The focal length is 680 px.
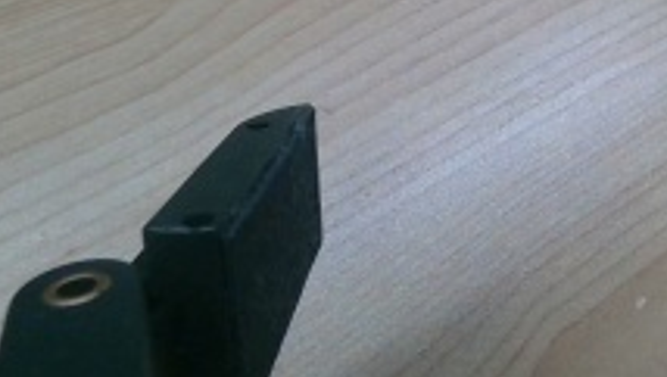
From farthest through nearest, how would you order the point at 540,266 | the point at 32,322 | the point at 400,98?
1. the point at 400,98
2. the point at 540,266
3. the point at 32,322

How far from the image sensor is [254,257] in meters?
0.078

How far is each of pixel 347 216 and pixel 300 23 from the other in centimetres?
5.6

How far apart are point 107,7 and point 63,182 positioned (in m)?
0.050

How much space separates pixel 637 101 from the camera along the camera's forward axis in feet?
0.514

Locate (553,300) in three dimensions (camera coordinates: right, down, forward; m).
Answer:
(0.046, 0.024, 0.138)

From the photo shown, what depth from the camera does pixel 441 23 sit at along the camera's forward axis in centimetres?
17.2

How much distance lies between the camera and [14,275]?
0.153m

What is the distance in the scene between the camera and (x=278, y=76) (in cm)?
16.9

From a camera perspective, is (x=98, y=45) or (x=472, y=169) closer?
(x=472, y=169)

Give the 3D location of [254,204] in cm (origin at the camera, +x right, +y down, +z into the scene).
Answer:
(-0.8, 0.2, 7.8)

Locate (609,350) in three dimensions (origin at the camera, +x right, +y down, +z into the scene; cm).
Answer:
(5.5, 3.3, 13.2)

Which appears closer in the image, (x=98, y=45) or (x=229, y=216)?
(x=229, y=216)

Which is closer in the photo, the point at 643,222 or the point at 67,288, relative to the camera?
the point at 67,288

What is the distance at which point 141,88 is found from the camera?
171 millimetres

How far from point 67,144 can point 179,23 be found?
0.040 metres

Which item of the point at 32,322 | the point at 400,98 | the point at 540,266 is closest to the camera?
the point at 32,322

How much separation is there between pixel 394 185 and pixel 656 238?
0.059 meters

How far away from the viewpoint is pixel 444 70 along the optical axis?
0.166m

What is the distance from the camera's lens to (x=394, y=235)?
0.148 meters

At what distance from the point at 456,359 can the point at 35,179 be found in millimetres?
100

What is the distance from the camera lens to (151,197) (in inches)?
6.22

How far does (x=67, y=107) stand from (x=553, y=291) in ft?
0.391
